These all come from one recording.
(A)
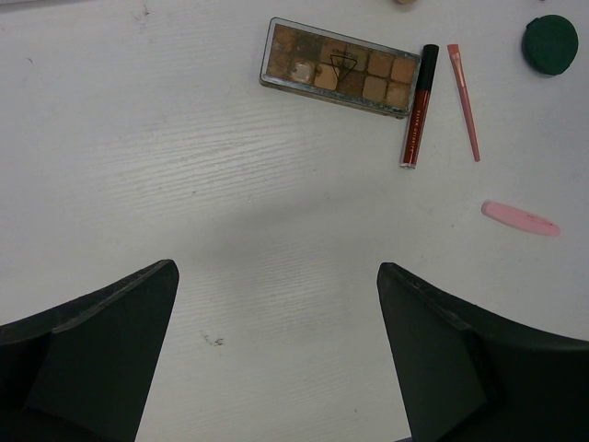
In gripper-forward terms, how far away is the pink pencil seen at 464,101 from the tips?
20.2 centimeters.
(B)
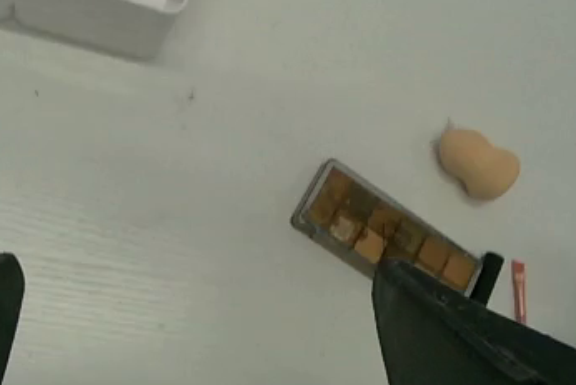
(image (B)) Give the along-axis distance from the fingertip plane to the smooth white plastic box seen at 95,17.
23.0 centimeters.
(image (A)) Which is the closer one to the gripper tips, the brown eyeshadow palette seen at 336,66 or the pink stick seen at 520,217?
The brown eyeshadow palette.
